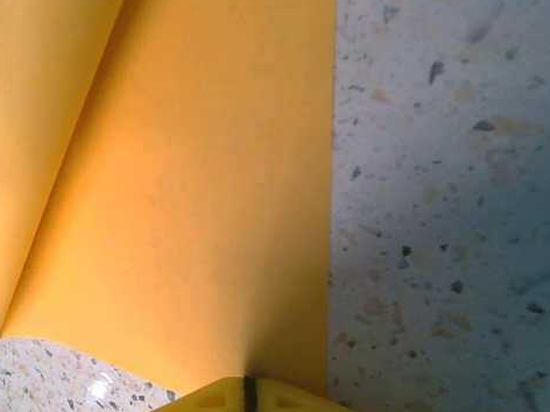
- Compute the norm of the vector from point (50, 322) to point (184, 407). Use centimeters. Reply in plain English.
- The distance separating point (50, 322) and point (184, 407) is roughly 6.5 centimetres.
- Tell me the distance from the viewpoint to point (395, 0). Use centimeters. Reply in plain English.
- By my estimate, point (395, 0) is 5.9 centimetres from the camera.
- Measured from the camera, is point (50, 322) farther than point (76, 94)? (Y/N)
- Y
